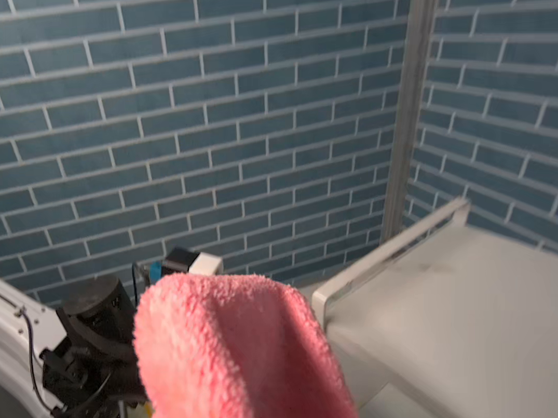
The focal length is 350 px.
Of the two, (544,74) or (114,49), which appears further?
(544,74)

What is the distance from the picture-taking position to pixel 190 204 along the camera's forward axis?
0.73 metres

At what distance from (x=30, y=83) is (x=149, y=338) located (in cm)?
62.2

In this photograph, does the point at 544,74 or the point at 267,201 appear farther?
the point at 267,201

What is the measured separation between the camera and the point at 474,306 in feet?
0.98

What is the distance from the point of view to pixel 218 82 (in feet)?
2.18

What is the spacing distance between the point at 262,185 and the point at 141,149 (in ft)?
0.91

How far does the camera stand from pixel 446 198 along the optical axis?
85.9cm

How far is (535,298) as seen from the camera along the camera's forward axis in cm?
30.9

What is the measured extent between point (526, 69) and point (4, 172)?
891 mm

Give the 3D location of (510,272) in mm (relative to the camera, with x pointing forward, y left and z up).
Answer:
(335, -186, -51)

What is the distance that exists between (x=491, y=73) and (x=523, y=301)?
21.30 inches

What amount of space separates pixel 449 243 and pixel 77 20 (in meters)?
0.59

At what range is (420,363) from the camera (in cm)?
25.4

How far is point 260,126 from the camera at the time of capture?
73.8 cm

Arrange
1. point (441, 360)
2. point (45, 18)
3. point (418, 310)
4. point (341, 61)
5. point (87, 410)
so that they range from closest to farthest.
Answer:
point (441, 360) → point (418, 310) → point (87, 410) → point (45, 18) → point (341, 61)

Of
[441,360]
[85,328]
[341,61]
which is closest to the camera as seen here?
[441,360]

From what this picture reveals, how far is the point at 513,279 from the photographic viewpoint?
0.33m

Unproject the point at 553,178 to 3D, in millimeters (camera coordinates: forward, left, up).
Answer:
(675, -429, 42)

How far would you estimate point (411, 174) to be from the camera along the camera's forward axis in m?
0.93

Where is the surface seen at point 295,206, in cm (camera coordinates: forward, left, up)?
(85.5, -3.1, 0.4)

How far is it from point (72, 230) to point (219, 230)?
0.31m

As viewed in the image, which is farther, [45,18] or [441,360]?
[45,18]
